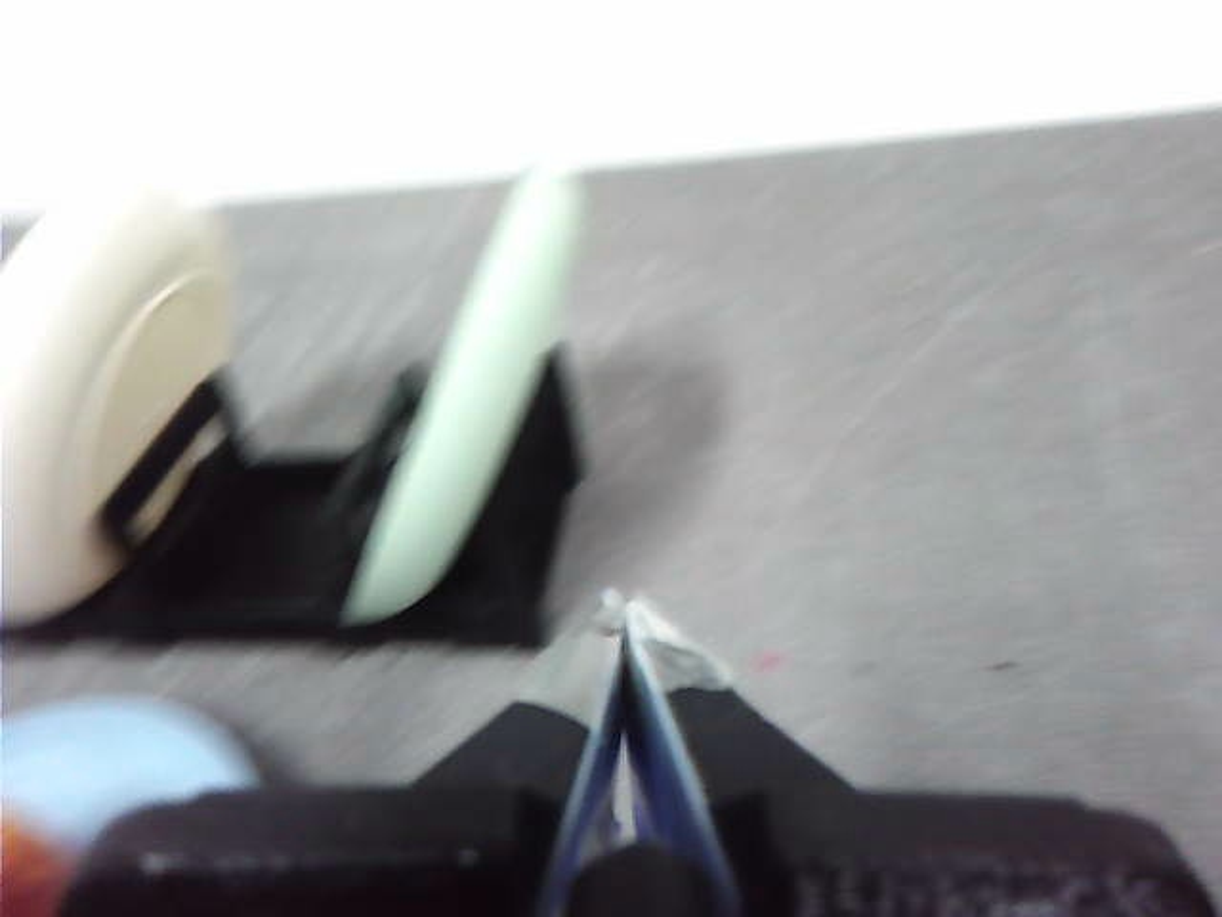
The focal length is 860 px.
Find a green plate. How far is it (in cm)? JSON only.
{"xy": [468, 402], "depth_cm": 26.3}
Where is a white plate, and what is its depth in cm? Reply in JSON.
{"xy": [96, 402], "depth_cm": 32.1}
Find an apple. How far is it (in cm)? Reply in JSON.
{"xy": [21, 866], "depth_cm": 25.0}
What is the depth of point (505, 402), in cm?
27.4
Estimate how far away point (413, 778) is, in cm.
32.6
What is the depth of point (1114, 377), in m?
0.453
